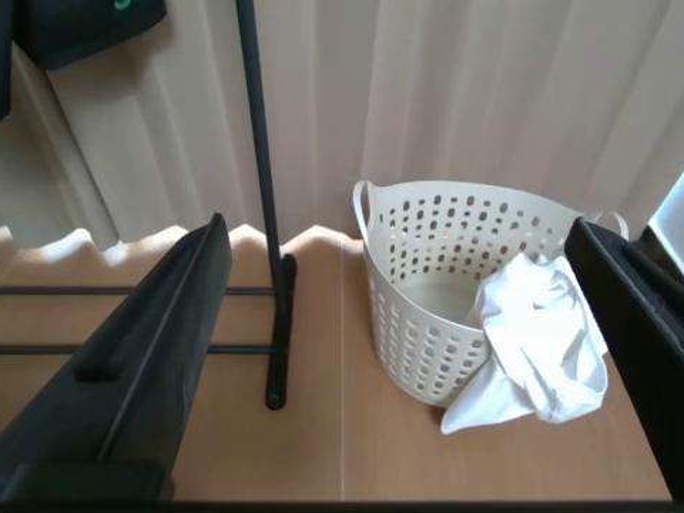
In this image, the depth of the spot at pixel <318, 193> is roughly 48 inches.
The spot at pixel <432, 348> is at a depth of 29 inches.
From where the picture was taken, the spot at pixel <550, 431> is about 36 inches away.
